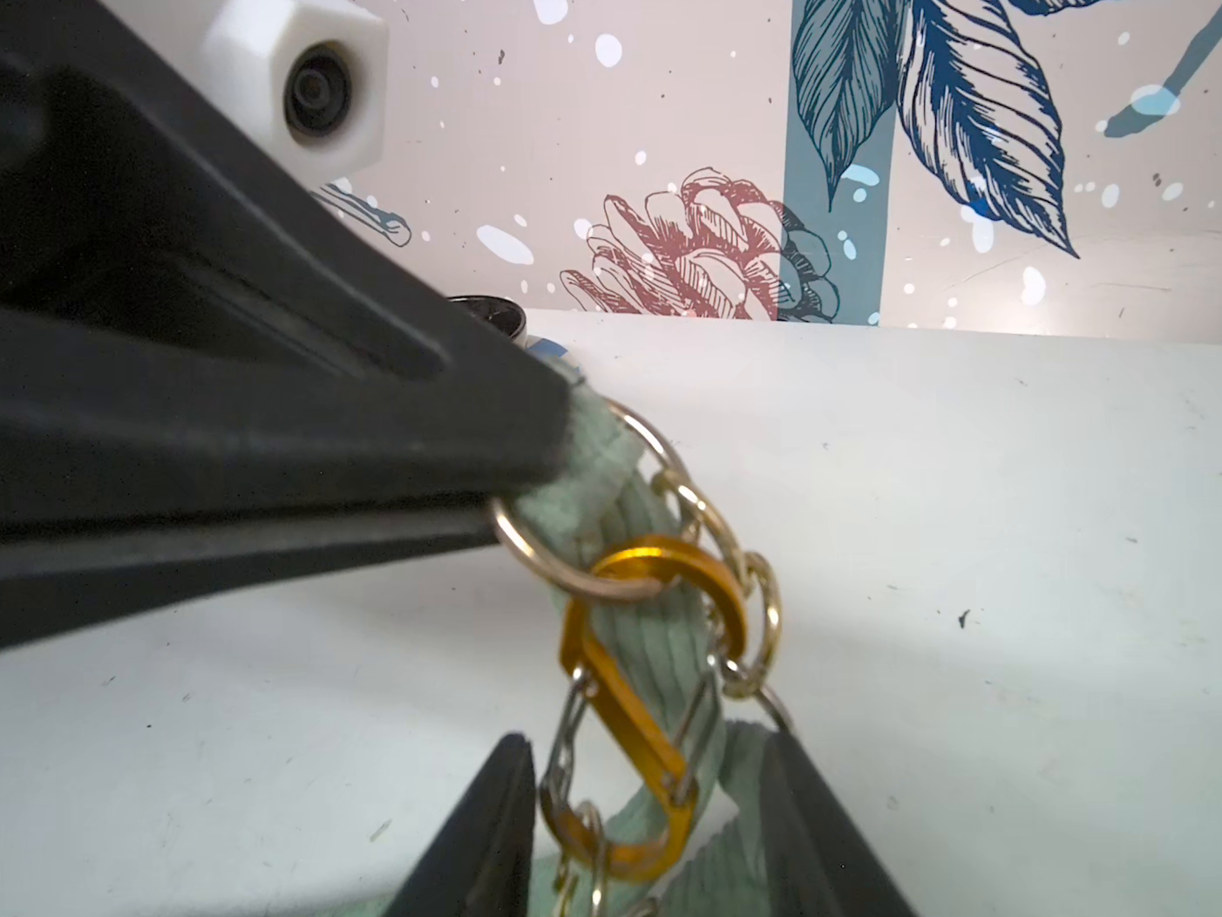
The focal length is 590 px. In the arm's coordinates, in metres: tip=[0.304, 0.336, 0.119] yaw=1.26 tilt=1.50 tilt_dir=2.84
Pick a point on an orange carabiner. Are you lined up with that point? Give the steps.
Orange carabiner: pixel (696, 562)
Where the gripper would land if lowered vertically: (647, 762)
Error right in the image ≈ 0.009 m
Error up in the image ≈ 0.003 m
Image right, in the arm's axes = (cos(yaw), sin(yaw)) = (cos(1.26), sin(1.26)) = (0.306, 0.952)
Image up, in the arm's axes = (-sin(yaw), cos(yaw)) = (-0.952, 0.306)
Move = error right × image right + error up × image up = 0.009 × (0.306, 0.952) + 0.003 × (-0.952, 0.306) = (0.000, 0.009) m
Target = tip + move = (0.304, 0.336) + (0.000, 0.009) = (0.304, 0.345) m
Distance to move = √(0.000² + 0.009²) = 0.009 m
Lined up (within 0.02 m)? 0.009 < 0.02, so yes
